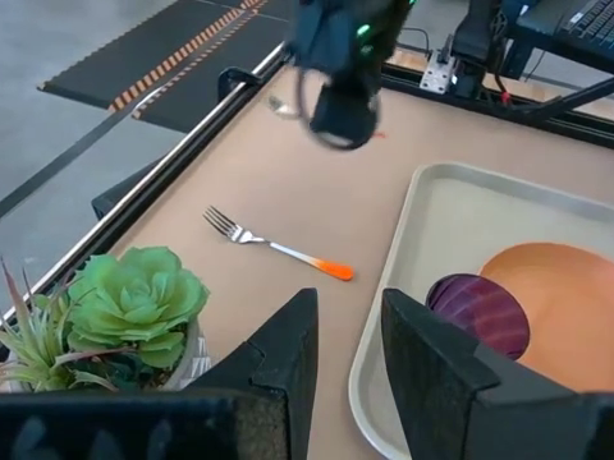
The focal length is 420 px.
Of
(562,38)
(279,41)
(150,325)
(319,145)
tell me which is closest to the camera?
(150,325)

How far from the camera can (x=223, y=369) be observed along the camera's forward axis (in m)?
0.064

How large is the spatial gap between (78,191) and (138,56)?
107.7 centimetres

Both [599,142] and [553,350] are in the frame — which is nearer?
[553,350]

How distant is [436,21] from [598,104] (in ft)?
8.297

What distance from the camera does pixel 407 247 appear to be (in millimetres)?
549

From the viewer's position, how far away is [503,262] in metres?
0.509

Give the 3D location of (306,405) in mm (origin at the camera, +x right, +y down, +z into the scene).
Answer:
(0, 35, 81)

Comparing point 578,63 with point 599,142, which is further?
point 578,63

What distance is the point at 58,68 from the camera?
2.462 metres

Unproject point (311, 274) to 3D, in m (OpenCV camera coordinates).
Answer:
(0.005, 0.054, 0.512)

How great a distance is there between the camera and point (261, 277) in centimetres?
50.4

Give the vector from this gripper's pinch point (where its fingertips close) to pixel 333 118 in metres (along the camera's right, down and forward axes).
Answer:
(0.014, -0.131, 0.304)

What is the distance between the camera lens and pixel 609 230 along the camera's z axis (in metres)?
0.592

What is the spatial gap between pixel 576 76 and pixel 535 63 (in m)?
0.101

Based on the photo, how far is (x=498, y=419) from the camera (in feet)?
0.169

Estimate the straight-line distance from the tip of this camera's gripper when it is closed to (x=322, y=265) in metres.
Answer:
0.409

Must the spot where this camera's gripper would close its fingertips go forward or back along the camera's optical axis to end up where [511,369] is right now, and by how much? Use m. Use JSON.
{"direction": "back", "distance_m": 0.046}

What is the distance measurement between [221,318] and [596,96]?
706 mm

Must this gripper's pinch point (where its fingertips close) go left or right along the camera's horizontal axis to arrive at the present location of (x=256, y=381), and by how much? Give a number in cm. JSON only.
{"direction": "left", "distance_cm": 1.9}

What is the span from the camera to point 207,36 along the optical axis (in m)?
2.688

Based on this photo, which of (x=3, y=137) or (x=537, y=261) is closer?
(x=537, y=261)

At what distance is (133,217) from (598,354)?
577 mm

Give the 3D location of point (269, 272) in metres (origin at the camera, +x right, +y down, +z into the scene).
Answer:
(-0.046, 0.052, 0.508)

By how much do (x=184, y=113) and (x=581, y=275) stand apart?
6.623 feet

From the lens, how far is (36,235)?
168.3 centimetres

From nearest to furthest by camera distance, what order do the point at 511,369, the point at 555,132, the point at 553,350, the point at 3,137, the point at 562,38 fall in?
the point at 511,369, the point at 553,350, the point at 555,132, the point at 562,38, the point at 3,137
